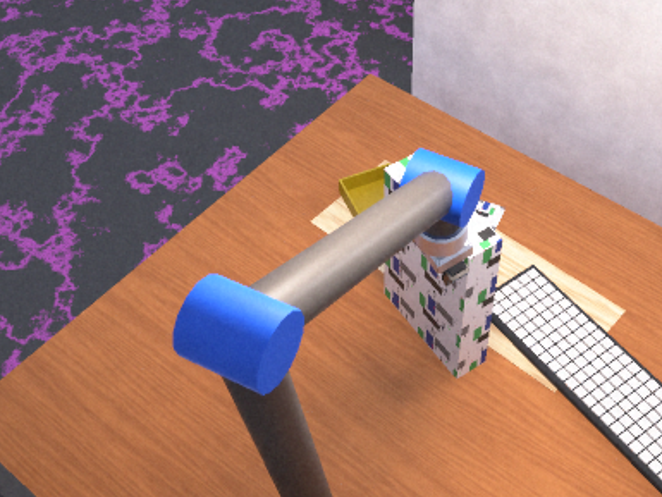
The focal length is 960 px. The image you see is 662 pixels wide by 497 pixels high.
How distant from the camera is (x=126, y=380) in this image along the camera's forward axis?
4.985ft

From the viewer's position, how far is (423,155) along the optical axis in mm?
1047

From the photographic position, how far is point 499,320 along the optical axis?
1.54m

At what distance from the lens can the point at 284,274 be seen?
77.6 cm

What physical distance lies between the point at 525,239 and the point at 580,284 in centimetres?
12.8

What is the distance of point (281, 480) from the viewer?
3.128 feet

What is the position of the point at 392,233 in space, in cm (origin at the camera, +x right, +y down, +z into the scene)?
(5.9, -1.5, 90.3)

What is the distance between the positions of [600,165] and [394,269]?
24.55 inches

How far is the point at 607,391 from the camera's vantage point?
144.3cm

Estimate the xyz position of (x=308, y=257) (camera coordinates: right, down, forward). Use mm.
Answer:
(-19, 7, 809)

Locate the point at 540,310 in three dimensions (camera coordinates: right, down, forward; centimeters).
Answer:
(34.0, 10.0, 154.1)

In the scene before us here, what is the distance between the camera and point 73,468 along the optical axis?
1.43 m

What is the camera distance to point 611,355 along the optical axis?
4.864ft

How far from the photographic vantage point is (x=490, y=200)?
5.636 feet
